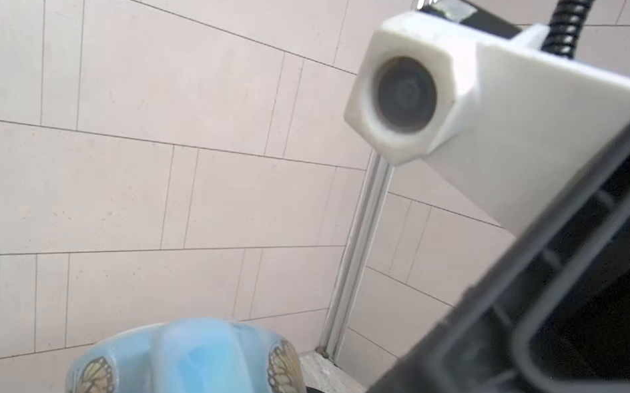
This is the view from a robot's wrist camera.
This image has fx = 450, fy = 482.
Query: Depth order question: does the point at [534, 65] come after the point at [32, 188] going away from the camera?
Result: No
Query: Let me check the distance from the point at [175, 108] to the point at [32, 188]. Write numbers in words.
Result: One hundred ninety-two millimetres
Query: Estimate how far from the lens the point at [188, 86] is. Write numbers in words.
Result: Five hundred sixty-five millimetres
